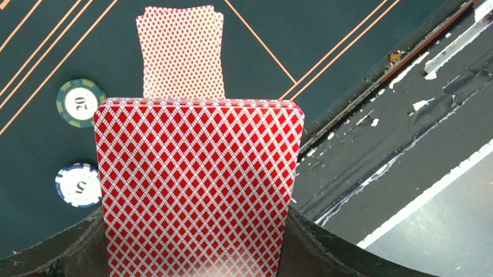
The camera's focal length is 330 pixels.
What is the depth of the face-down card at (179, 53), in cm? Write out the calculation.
True size ≈ 6.4 cm
Edge pixels: (142, 54), (220, 52)
Apparent size = sqrt((220 - 142)^2 + (54 - 52)^2) = 78 px
Distance = focal length * true size / apparent size = 330 * 6.4 / 78 = 27.1 cm
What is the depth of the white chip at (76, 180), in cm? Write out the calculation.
True size ≈ 4.0 cm
Edge pixels: (74, 163), (80, 207)
Apparent size = sqrt((80 - 74)^2 + (207 - 163)^2) = 44 px
Distance = focal length * true size / apparent size = 330 * 4.0 / 44 = 30.0 cm
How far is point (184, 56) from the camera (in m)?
0.269
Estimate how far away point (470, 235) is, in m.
0.352
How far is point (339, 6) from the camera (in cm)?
26.4
